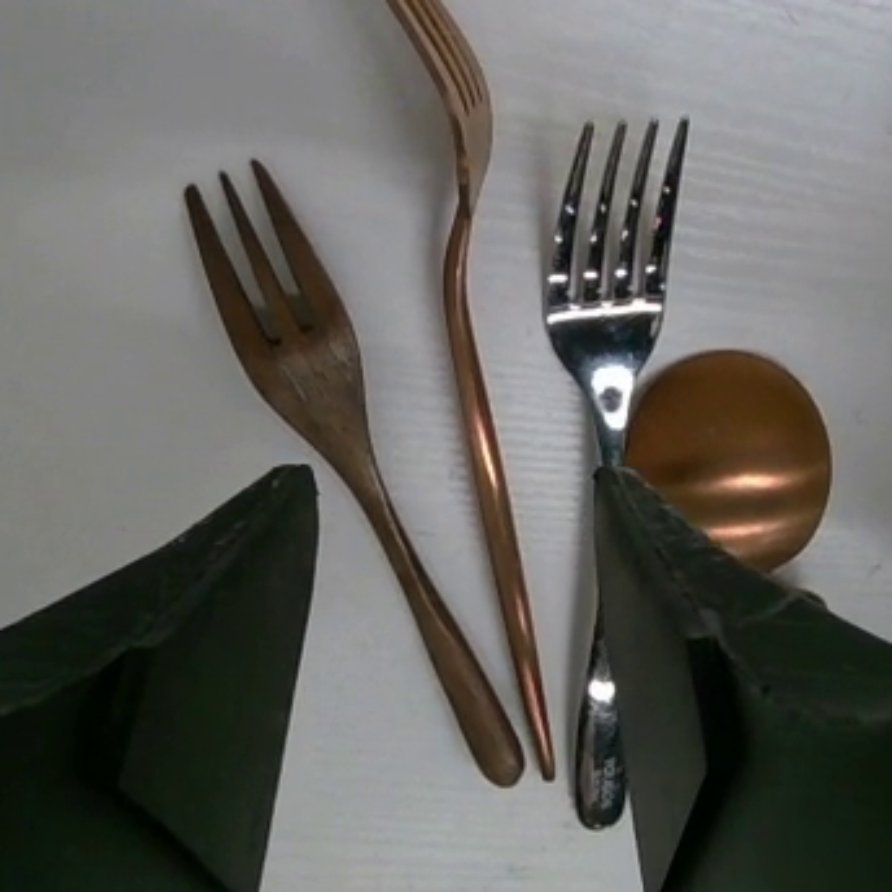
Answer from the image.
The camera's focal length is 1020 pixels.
**To shrink the gap between the copper fork at pixel 455,66 and the silver fork at pixel 602,299, which way in the picture should the copper fork at pixel 455,66 be slid, left or right?
[A] left
[B] right**
B

**If this photo were rotated 90 degrees counterclockwise, would the copper fork at pixel 455,66 be above or below the silver fork at pixel 602,299?
[A] below
[B] above**
A

